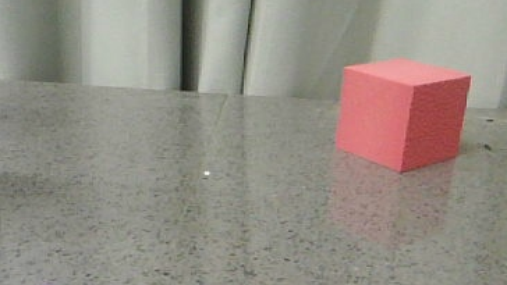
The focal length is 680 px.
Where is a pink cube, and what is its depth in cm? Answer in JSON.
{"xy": [403, 104], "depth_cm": 44.5}
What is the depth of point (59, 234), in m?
0.362
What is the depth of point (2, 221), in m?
0.373
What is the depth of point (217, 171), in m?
0.452
